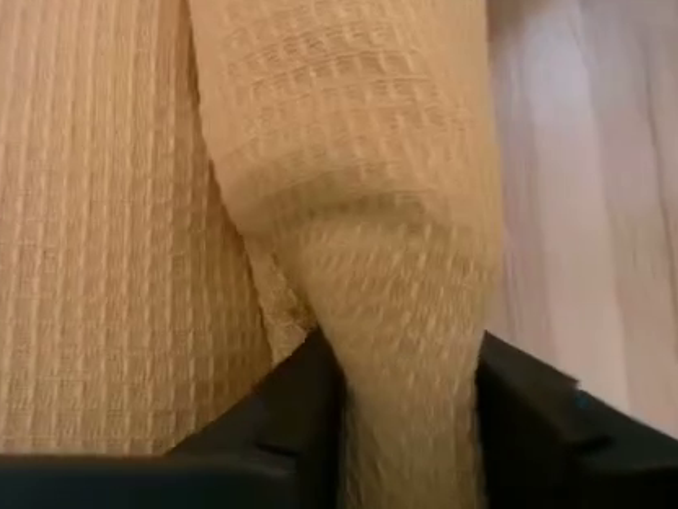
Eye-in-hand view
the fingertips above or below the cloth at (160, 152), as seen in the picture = Below.
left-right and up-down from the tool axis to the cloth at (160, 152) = Left 5 centimetres, up 4 centimetres.
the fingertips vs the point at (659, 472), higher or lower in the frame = Higher.
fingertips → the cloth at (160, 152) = 6 centimetres.
